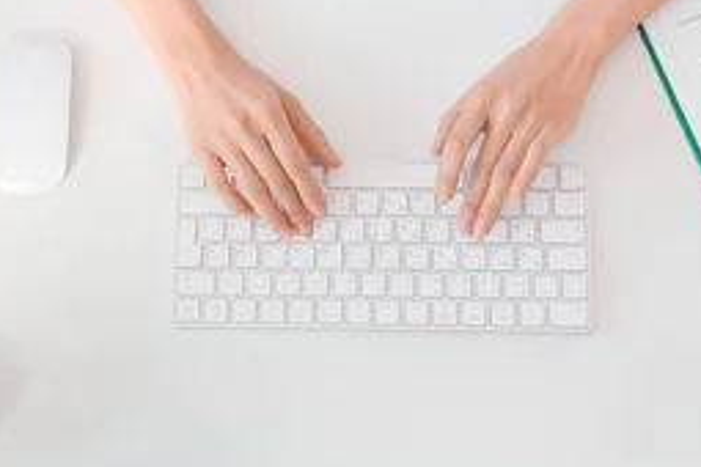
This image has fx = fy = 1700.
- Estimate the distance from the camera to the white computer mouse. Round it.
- Roughly 1.16 m.
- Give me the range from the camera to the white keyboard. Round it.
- Roughly 1.14 m.
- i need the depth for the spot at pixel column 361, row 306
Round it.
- Roughly 1.14 m.
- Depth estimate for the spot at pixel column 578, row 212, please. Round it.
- Roughly 1.15 m.
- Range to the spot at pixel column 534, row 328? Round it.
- Roughly 1.13 m.
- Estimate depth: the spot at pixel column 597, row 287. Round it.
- Roughly 1.14 m.
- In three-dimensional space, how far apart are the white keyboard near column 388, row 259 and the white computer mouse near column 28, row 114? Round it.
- Roughly 0.27 m.
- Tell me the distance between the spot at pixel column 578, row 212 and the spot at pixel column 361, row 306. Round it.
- Roughly 0.16 m.
